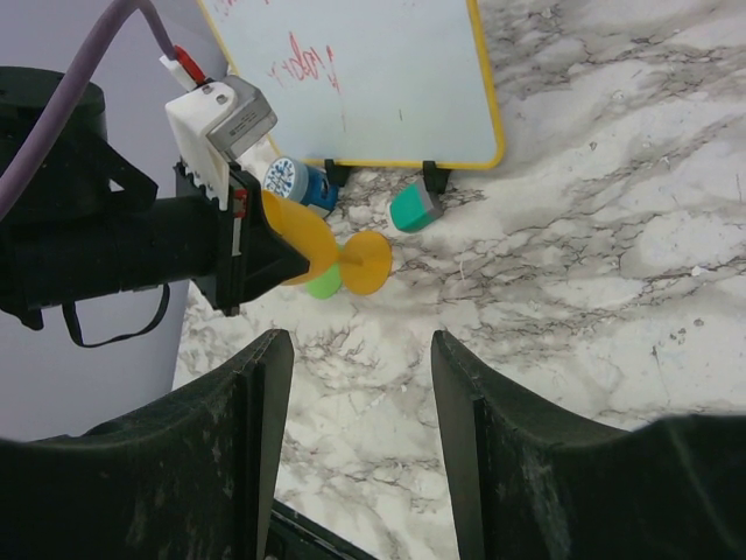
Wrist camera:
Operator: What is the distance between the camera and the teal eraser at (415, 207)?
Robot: Estimated at 47.5 cm.
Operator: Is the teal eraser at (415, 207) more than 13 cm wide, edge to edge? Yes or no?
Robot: no
